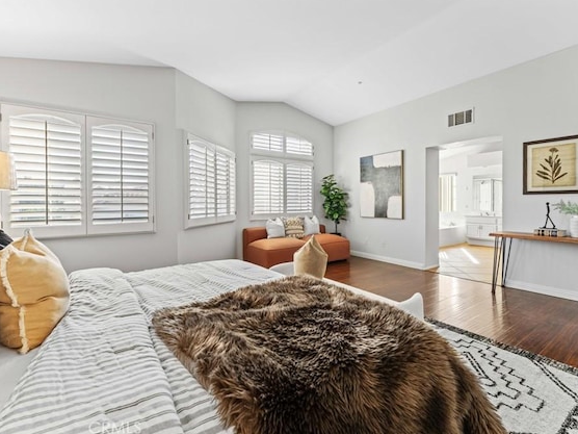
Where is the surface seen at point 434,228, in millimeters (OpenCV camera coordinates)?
(2537, 199, 5019)

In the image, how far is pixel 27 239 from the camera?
139cm

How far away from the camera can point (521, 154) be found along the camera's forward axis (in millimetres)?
3738

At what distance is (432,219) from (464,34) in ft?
9.00

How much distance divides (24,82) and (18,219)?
1.38 m

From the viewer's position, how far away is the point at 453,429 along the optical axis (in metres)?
0.85

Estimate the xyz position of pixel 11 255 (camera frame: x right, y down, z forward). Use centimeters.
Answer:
(-106, 15, 115)

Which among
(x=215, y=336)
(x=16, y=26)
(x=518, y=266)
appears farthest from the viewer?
(x=518, y=266)

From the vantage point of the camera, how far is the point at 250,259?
5.16 m

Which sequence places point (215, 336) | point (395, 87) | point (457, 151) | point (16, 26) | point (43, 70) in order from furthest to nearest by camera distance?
1. point (457, 151)
2. point (395, 87)
3. point (43, 70)
4. point (16, 26)
5. point (215, 336)

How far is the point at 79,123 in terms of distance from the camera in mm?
3227

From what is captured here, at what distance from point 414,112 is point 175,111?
386cm

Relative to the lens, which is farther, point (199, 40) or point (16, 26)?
point (199, 40)

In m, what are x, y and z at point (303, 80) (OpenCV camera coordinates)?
(0.23, -2.21, 4.71)

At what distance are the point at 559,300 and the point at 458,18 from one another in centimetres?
342

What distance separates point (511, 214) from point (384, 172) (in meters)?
2.23

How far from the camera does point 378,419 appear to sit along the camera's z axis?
2.51 feet

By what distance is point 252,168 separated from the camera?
18.5 ft

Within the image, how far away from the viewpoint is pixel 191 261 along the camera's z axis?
13.6 feet

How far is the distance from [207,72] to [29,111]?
2032mm

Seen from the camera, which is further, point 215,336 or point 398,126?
point 398,126

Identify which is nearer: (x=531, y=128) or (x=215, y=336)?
(x=215, y=336)

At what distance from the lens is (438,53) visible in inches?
150
